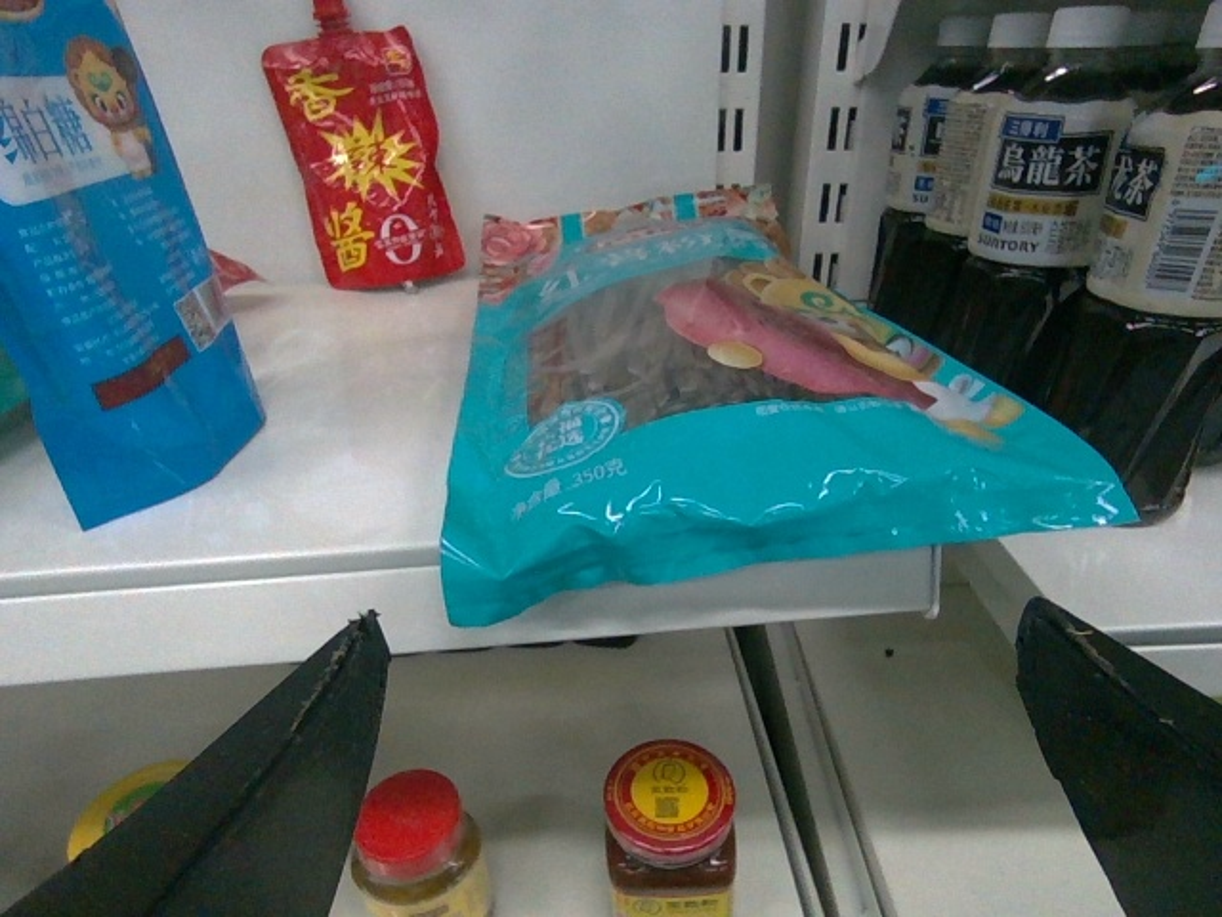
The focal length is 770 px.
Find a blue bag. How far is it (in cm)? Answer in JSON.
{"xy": [113, 287], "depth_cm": 25.6}
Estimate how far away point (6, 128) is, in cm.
22.1
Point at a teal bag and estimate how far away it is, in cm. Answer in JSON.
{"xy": [724, 438], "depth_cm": 23.8}
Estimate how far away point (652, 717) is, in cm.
59.4
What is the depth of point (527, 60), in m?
0.479
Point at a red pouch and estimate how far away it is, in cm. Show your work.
Location: (365, 165)
Endpoints: (297, 164), (436, 121)
Span in pixels = √((436 − 297)² + (164 − 121)²) = 145 px
Actual span ≈ 9.2 cm
Depth = focal length × actual span / span in pixels = 770 × 9.2 / 145 = 48.9 cm
